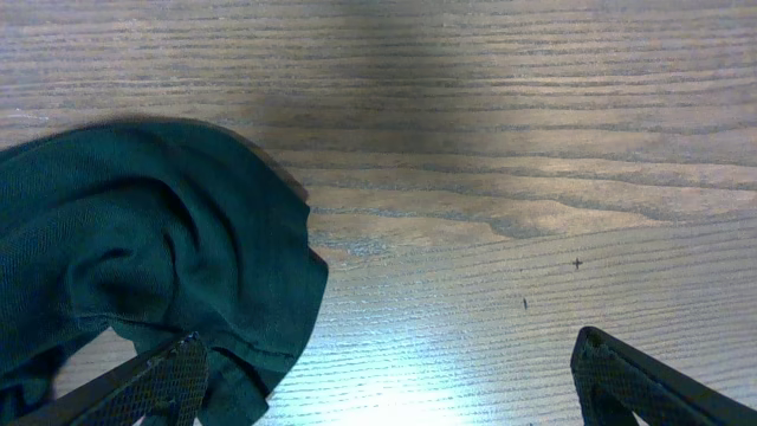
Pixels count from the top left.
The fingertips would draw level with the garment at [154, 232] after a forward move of 8.2 cm.
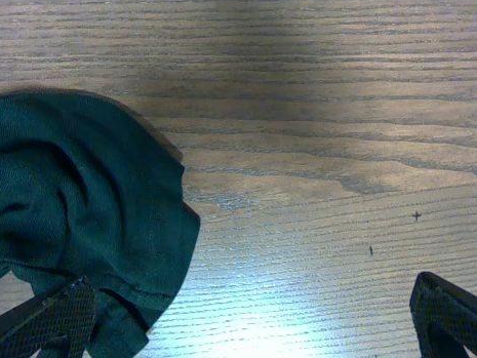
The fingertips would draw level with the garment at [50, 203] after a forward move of 8.0 cm.
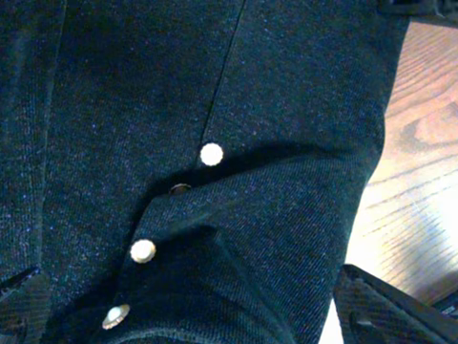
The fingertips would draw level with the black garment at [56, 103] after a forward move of 22.5 cm.
